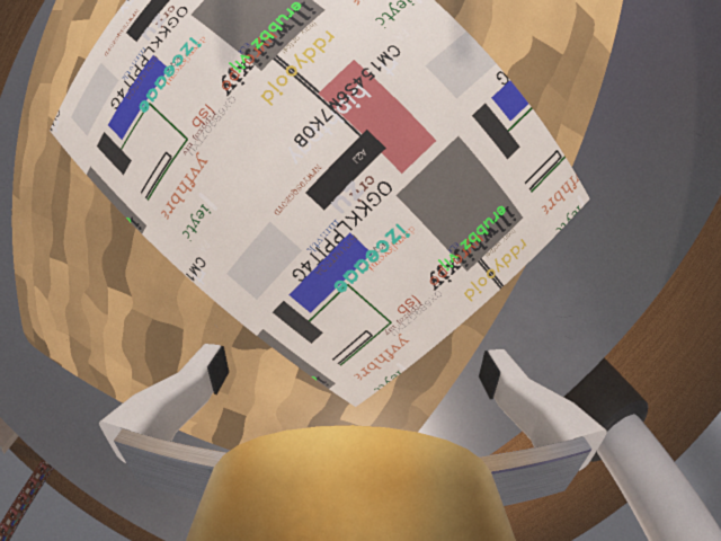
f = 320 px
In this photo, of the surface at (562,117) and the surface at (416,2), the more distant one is the surface at (562,117).
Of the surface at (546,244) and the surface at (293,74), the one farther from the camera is the surface at (546,244).
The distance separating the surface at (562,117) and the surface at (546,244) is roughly 7.7 centimetres.
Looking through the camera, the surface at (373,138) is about 15.3 centimetres away.
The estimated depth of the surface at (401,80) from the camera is 14.3 centimetres.
